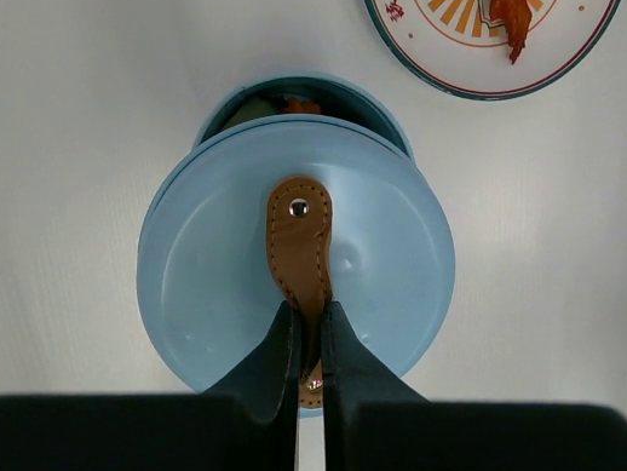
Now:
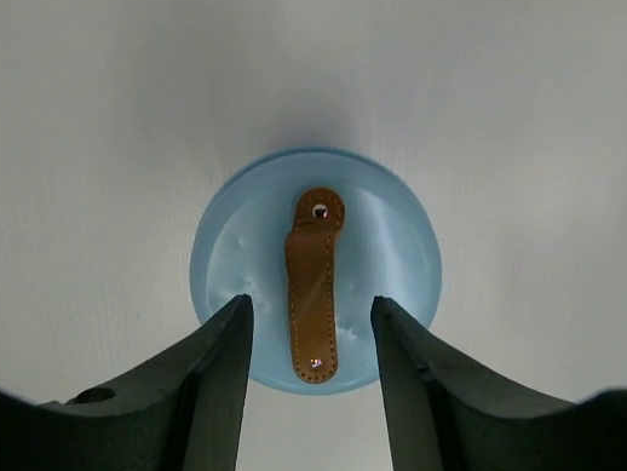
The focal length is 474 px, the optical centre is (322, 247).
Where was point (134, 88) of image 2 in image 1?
[95, 198]
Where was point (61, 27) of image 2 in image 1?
[19, 144]
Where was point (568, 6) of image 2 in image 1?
[489, 113]
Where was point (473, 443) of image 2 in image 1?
on the gripper
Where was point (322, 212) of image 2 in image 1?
moved
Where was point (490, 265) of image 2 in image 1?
hidden
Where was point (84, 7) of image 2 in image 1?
[41, 126]
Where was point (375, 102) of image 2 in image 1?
hidden
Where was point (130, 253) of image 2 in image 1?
[99, 344]
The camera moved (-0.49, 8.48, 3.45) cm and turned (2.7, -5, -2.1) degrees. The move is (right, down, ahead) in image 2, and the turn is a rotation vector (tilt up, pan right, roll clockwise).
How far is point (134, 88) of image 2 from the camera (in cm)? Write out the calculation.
In image 1: (95, 198)
Lens distortion: small
Corrected for the turn = (95, 198) rotated by (-2.7, 5, 2.1) degrees = (146, 215)
Parallax in y = 215 - 88 = 127 px
Pixels from centre = 215 - 247 = -32 px
Depth = (focal length * move down - pixels from centre * move ahead) / parallax = (474 * 8.48 - (-32) * 3.45) / 127 = (4019.52 - (-110.4)) / 127 = 4129.92 / 127 = 32.5 cm
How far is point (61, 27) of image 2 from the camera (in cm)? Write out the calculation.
In image 1: (19, 144)
Lens distortion: small
Corrected for the turn = (19, 144) rotated by (-2.7, 5, 2.1) degrees = (80, 162)
Parallax in y = 162 - 27 = 135 px
Pixels from centre = 162 - 247 = -85 px
Depth = (focal length * move down - pixels from centre * move ahead) / parallax = (474 * 8.48 - (-85) * 3.45) / 135 = (4019.52 - (-293.25)) / 135 = 4312.77 / 135 = 31.9 cm
